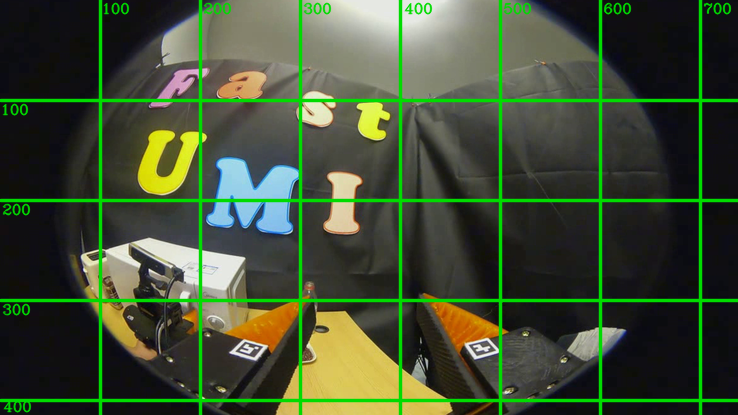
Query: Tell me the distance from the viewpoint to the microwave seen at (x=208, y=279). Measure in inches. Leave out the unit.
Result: 13.2
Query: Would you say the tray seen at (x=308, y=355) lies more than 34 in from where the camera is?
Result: No
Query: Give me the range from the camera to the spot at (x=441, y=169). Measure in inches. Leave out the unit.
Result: 34.5
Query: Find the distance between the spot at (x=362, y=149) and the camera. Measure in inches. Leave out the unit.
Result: 36.2
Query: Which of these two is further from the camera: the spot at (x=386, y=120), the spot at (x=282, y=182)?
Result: spot at (x=386, y=120)
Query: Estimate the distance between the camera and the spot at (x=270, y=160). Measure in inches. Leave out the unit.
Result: 28.4
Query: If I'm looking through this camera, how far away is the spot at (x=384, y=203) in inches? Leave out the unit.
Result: 36.7
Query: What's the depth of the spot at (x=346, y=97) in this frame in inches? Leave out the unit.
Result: 35.9
